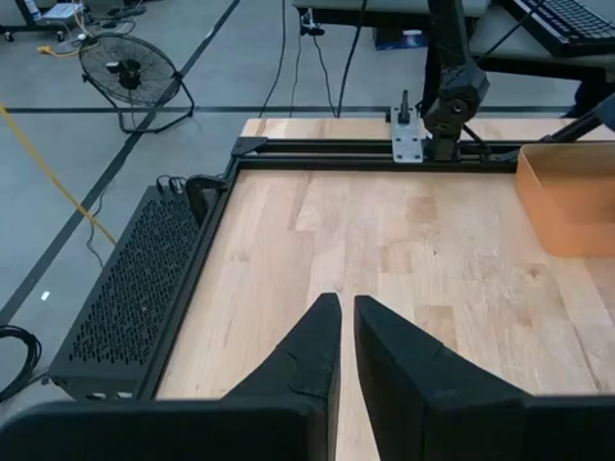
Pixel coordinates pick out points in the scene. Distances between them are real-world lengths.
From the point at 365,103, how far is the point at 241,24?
175.6 cm

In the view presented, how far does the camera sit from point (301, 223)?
26.15 inches

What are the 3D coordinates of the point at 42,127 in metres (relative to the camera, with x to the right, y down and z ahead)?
(-1.718, -0.670, 2.647)

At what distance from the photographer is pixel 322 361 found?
0.069m

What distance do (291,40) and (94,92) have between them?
5.160ft

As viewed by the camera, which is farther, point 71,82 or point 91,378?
point 71,82

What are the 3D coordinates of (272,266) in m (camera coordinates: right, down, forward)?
(-0.051, 0.053, 0.604)

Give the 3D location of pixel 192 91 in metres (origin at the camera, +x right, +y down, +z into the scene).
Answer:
(-0.795, -0.963, 2.863)

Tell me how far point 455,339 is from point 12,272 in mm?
1929

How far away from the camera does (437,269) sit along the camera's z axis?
0.582 m

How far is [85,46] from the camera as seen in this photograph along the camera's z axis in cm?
230.9

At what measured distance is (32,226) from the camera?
1962 mm

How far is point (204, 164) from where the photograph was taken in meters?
2.268

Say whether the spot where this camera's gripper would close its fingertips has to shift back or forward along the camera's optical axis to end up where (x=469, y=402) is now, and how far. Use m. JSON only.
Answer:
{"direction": "back", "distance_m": 0.054}

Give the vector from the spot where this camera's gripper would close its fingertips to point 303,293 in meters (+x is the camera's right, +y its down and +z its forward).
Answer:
(-0.015, 0.066, 0.457)

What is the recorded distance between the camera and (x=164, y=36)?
3629mm

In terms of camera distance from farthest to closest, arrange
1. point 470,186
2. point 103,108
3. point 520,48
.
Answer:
point 103,108, point 520,48, point 470,186

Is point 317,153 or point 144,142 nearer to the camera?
point 317,153

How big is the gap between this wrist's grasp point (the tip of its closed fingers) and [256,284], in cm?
48.3

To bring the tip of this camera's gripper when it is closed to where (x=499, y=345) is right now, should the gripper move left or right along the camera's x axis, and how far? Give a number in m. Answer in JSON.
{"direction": "right", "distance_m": 0.221}

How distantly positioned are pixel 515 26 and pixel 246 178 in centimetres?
72.3

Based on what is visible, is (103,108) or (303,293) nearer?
(303,293)

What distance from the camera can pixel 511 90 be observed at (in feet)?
8.638

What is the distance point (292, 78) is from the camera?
2.938 meters

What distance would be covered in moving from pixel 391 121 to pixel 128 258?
678mm

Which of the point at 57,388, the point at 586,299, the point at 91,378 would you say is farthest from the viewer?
the point at 57,388

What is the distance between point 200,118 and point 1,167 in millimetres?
1165
